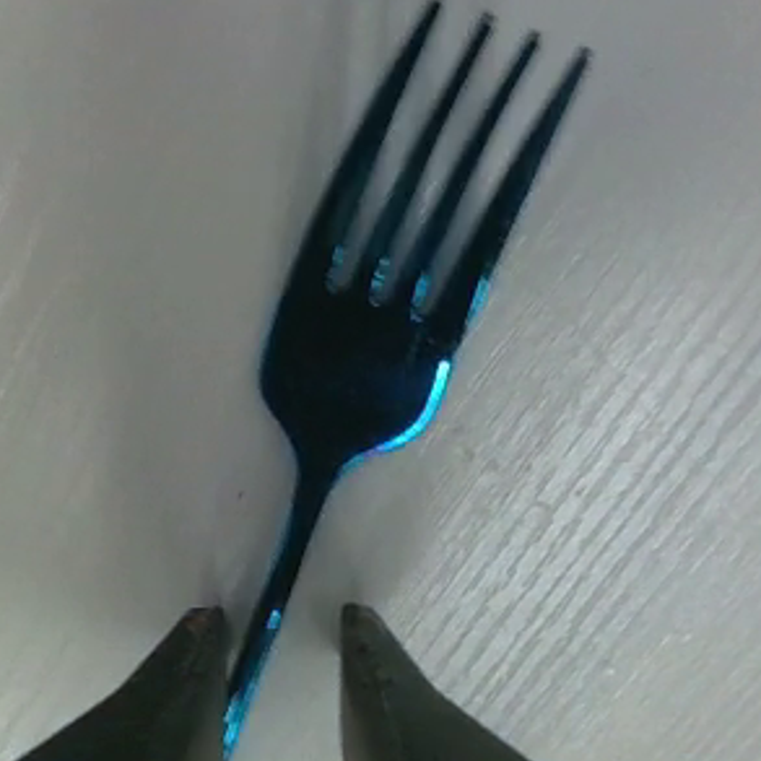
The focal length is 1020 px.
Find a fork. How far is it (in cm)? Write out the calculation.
Location: (367, 333)
Edge pixels: (269, 344), (431, 415)
Size in the image = sqrt((431 - 269)^2 + (415 - 344)^2) = 177 px
Physical size: about 2.3 cm
Distance = focal length * physical size / size in the image = 1020 * 2.3 / 177 = 13.3 cm
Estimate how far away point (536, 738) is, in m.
0.156
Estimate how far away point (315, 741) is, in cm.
15.8
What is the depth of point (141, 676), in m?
0.113
